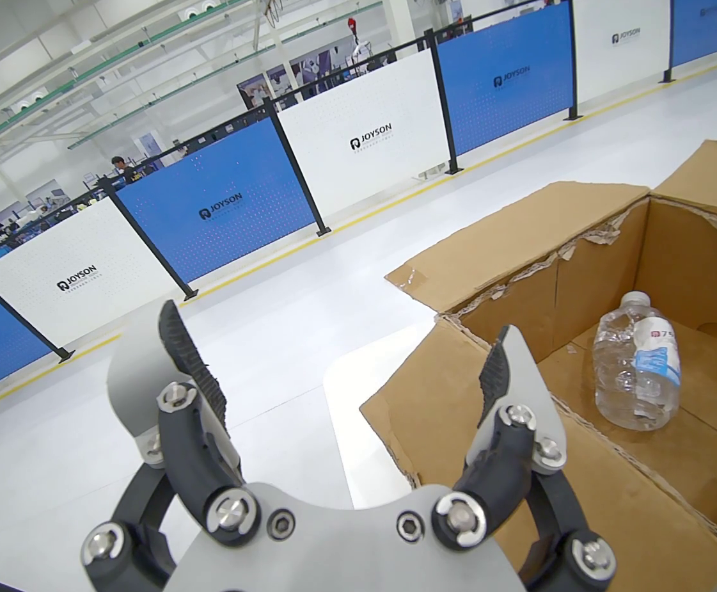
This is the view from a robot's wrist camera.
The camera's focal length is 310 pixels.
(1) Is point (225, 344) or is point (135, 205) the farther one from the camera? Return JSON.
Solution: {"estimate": "point (135, 205)"}
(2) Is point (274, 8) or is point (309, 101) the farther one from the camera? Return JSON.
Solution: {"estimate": "point (274, 8)"}
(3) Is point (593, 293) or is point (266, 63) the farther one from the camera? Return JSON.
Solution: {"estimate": "point (266, 63)"}
